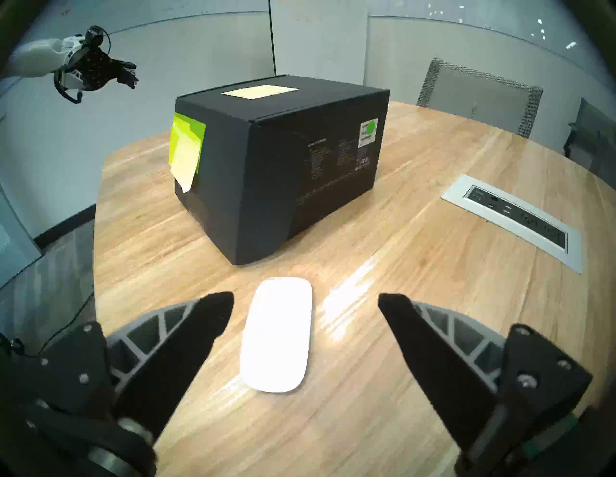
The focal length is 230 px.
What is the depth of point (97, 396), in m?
0.040
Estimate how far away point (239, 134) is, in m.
0.204
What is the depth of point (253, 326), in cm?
20.3
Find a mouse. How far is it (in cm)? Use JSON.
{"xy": [276, 337], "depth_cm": 19.6}
